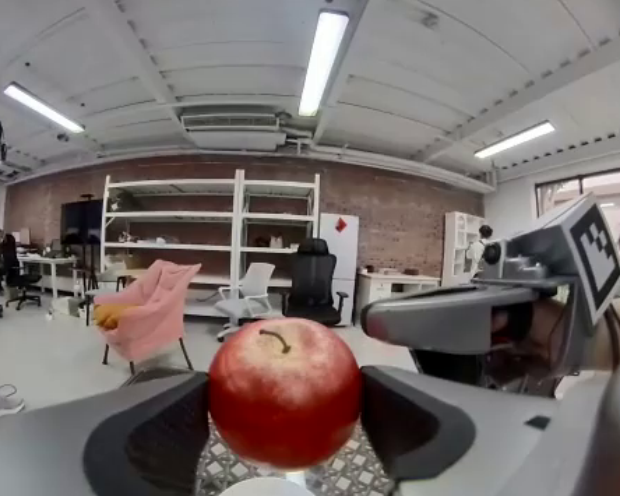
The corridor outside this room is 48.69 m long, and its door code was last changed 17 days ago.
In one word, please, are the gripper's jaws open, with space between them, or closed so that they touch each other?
Open

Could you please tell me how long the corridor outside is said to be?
The corridor outside is said to be 48.69 m long.

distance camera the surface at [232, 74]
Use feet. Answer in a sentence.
The camera sees the surface at [232, 74] at a depth of 5.5 feet.

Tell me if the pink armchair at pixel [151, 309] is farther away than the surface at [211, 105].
No.

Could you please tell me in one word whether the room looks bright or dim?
Bright

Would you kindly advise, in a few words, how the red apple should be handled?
Gently, to avoid bruising it.

